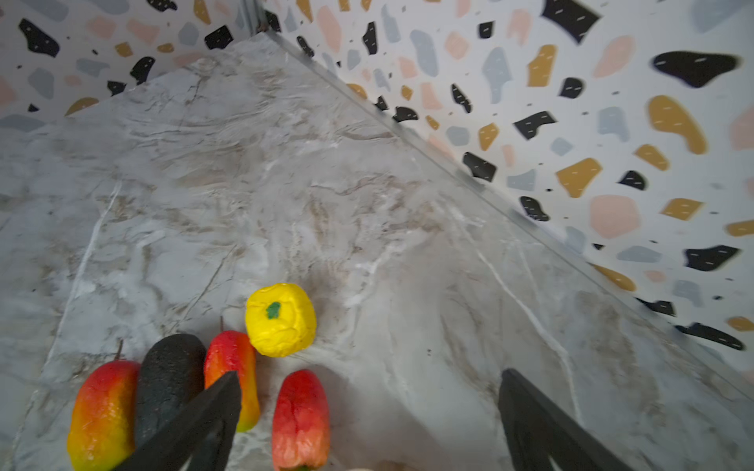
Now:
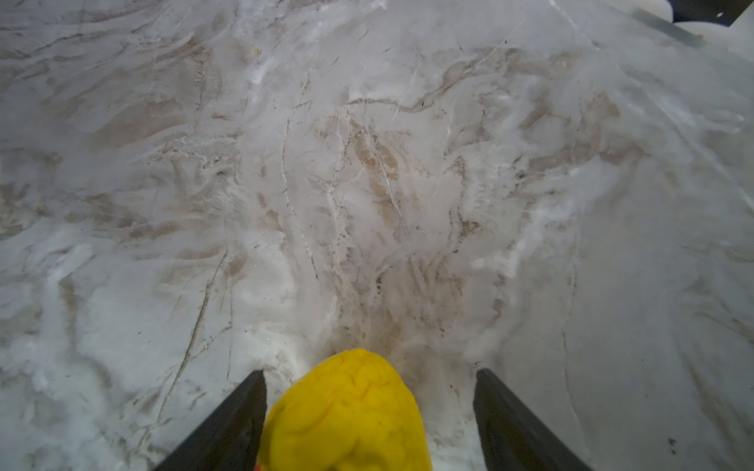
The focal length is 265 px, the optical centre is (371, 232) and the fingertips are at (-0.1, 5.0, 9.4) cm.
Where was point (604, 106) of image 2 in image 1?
[427, 207]
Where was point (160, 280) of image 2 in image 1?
[198, 253]
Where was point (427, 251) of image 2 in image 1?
[335, 257]
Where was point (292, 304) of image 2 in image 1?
[265, 272]
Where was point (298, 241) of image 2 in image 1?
[273, 244]
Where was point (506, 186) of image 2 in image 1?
[377, 234]
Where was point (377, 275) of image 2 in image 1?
[309, 264]
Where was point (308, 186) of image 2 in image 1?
[283, 220]
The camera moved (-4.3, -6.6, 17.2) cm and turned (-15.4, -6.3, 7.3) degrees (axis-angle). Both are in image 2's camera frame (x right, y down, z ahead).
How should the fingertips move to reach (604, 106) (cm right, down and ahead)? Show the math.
Same point in image 1: (427, 207)
Lens distortion: small
With the camera's turn undone = (427, 207) rotated by (15.4, 6.3, -7.3) degrees = (455, 120)
Shift in x = 455 - 604 = -149 px
Pixels from centre = 455 - 371 = 84 px
Depth = (focal length * move right - pixels from centre * move ahead) / shift = (265 * (-4.3) - 84 * 17.2) / (-149) = (-1139.5 - 1444.8) / (-149) = -2584.3 / (-149) = 17.3 cm
Right of the camera ≈ 15.2 cm
Down from the camera ≈ -7.7 cm
From the fingertips = (right, down, depth) - fingertips = (15.2, -7.7, 17.3) - (-0.1, 5.0, 9.4) = (15.3, -12.7, 7.9) cm
Between the fingers? no
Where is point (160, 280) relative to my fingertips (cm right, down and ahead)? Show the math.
Same point in image 1: (198, 253)
Lens distortion: small
With the camera's turn undone = (198, 253) rotated by (15.4, 6.3, -7.3) degrees = (236, 201)
Shift in y = 201 - 280 = -79 px
Pixels from centre = 201 - 232 = -31 px
Depth = (focal length * move down - pixels from centre * move ahead) / shift = (265 * (-6.6) - (-31) * 17.2) / (-79) = (-1749 - (-533.2)) / (-79) = -1215.8 / (-79) = 15.4 cm
Right of the camera = (x - centre x) * depth / focal length = (160 - 371) * 15.4 / 265 = -12.3 cm
Down from the camera = (y - centre y) * depth / focal length = (280 - 232) * 15.4 / 265 = 2.8 cm
From the fingertips = (right, down, depth) - fingertips = (-12.3, 2.8, 15.4) - (-0.1, 5.0, 9.4) = (-12.2, -2.2, 6.0) cm
Between the fingers? no
